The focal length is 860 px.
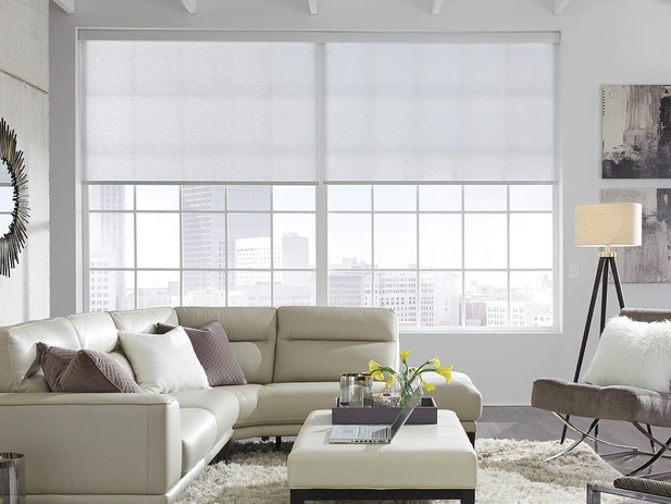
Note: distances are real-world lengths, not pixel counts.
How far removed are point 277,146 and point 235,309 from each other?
196 cm

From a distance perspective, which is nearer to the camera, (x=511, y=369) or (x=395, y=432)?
(x=395, y=432)

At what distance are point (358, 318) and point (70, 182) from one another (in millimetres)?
2925

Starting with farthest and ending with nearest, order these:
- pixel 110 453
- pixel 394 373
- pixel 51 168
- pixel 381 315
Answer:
pixel 51 168, pixel 381 315, pixel 394 373, pixel 110 453

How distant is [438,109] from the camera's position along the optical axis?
7.28 meters

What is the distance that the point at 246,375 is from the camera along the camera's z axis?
18.1 feet

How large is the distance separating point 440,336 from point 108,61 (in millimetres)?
3628

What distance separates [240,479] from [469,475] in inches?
57.4

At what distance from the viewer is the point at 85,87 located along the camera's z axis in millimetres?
7154

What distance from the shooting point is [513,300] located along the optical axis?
7452mm

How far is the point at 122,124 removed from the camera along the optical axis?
23.5 feet

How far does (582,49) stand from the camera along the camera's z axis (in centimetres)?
727

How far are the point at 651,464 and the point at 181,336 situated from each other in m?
2.81

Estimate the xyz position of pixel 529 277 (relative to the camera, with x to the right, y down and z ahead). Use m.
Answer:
(1.66, 0.22, 7.44)

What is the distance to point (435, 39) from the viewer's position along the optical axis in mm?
7270

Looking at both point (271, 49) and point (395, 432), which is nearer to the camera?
point (395, 432)

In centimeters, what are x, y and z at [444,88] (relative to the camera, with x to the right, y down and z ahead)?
(91, -137, 729)

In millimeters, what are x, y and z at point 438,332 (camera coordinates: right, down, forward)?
(865, 676, 7222)

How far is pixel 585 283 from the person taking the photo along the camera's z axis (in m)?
7.22

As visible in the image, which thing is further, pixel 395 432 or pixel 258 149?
pixel 258 149

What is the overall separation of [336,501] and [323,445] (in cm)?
56

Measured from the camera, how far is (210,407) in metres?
4.28

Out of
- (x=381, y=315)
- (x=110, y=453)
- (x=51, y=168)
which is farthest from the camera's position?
(x=51, y=168)
